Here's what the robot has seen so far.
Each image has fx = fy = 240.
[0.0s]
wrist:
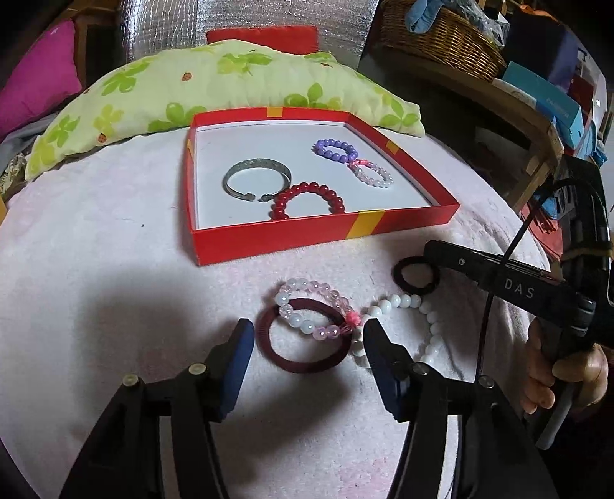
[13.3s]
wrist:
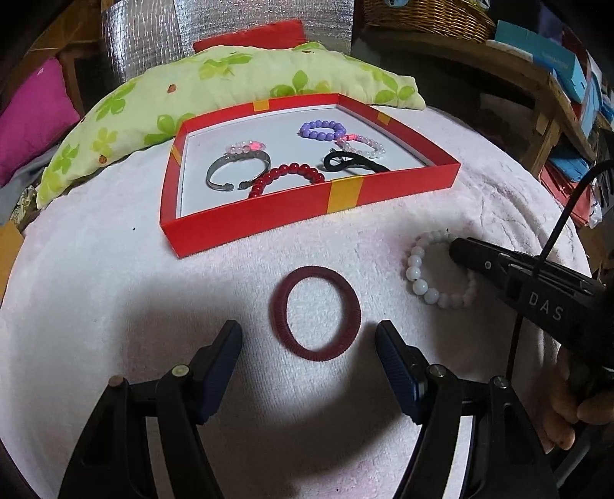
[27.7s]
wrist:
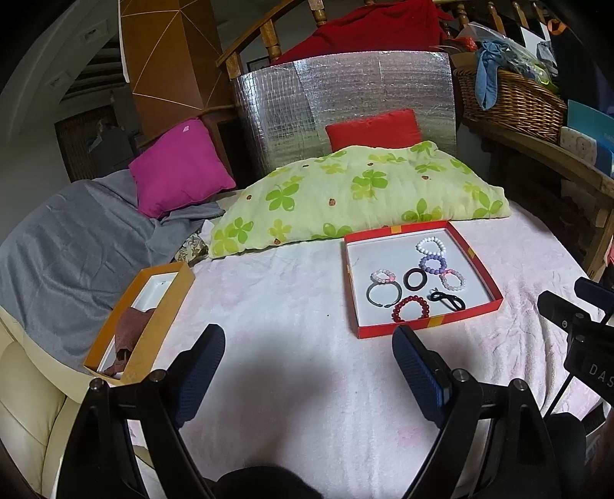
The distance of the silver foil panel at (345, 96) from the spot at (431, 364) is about 1.110 meters.
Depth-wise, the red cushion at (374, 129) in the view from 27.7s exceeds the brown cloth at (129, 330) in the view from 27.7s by 0.480 meters.
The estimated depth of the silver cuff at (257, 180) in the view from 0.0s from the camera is 0.213 meters.
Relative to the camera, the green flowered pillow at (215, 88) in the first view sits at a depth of 0.280 meters.
